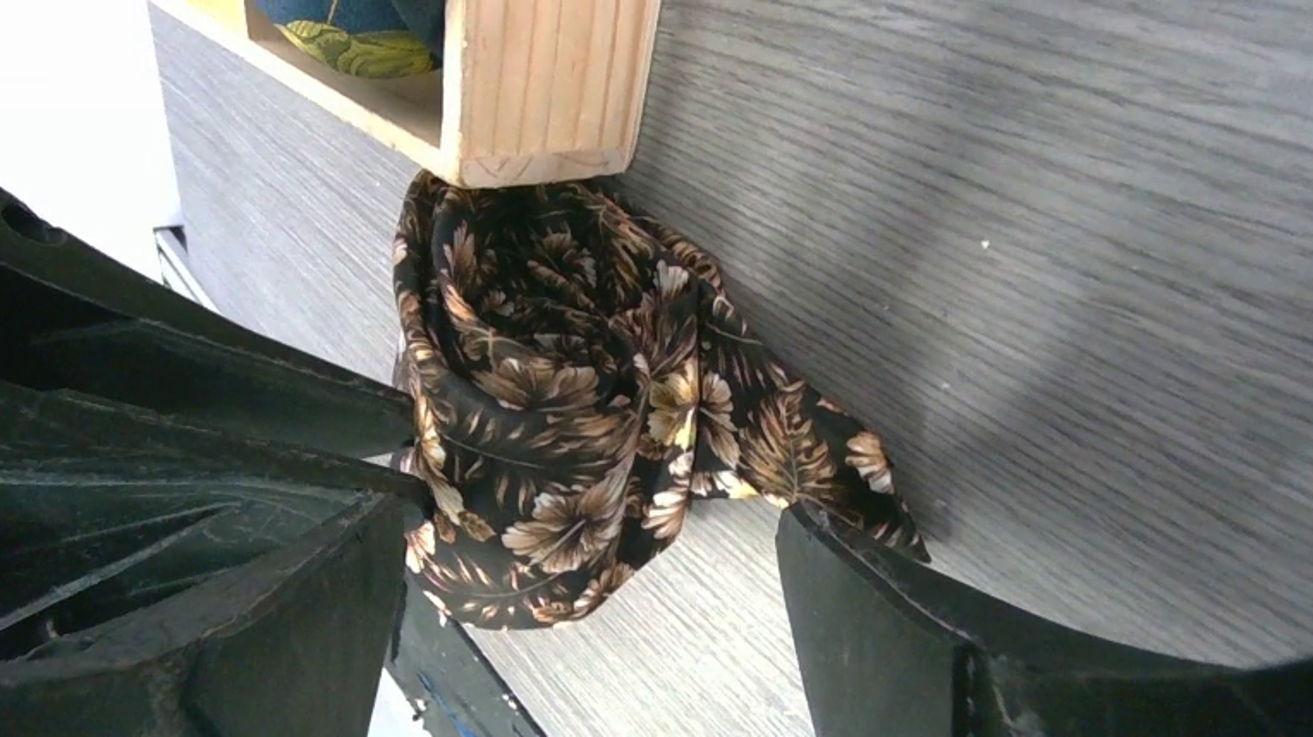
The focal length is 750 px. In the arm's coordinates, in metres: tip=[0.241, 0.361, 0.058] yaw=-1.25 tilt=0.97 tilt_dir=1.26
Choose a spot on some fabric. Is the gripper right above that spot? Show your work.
Fabric: pixel (610, 408)
Where the gripper would land: (619, 499)
Gap right in the picture ≈ -0.005 m
Gap up in the picture ≈ 0.019 m
Picture right, in the arm's axes = (cos(yaw), sin(yaw)) = (cos(-1.25), sin(-1.25)) = (0.315, -0.949)
Picture up, in the arm's axes = (-sin(yaw), cos(yaw)) = (0.949, 0.315)
Move = gap right × picture right + gap up × picture up = -0.005 × (0.315, -0.949) + 0.019 × (0.949, 0.315) = (0.016, 0.011) m
Target = tip + move = (0.241, 0.361) + (0.016, 0.011) = (0.257, 0.372) m
Distance to move = √(0.016² + 0.011²) = 0.019 m
Lined up (within 0.02 m)? 0.019 < 0.02, so yes
